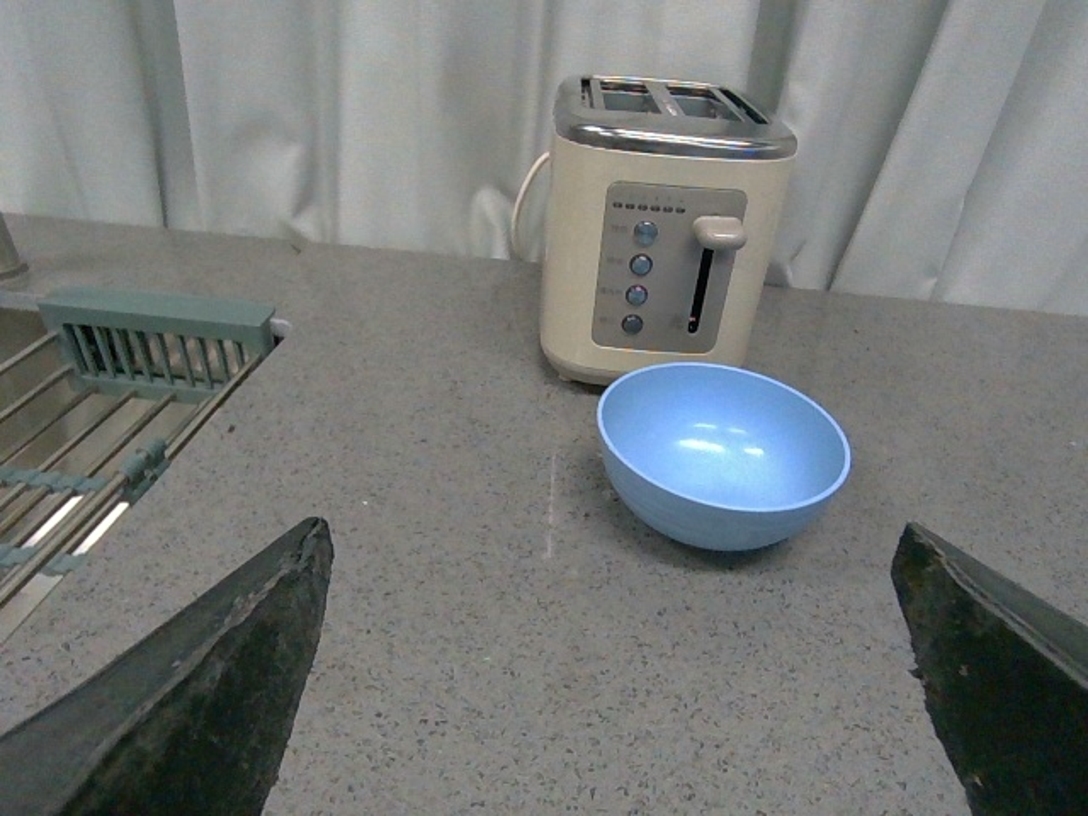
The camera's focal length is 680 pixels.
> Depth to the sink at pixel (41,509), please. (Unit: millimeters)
Approx. 481 mm.
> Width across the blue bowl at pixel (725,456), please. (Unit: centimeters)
Approx. 12.9 cm.
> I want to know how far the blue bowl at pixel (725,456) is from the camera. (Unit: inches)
Approx. 16.6 in.
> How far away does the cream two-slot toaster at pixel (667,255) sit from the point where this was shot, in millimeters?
Approx. 424 mm.
